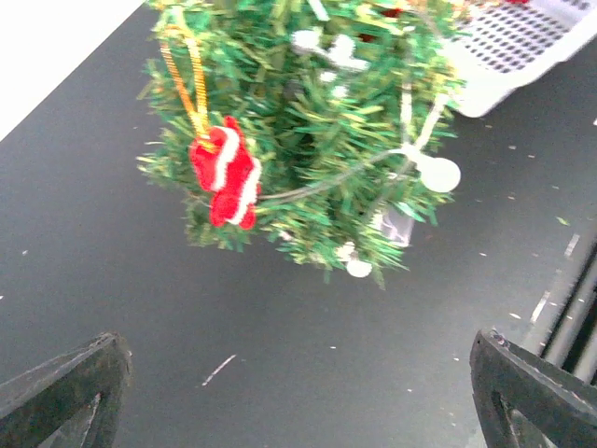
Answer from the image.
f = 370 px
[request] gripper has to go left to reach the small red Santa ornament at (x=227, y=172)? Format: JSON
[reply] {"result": true}
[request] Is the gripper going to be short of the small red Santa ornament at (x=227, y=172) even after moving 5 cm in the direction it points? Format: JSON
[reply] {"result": true}
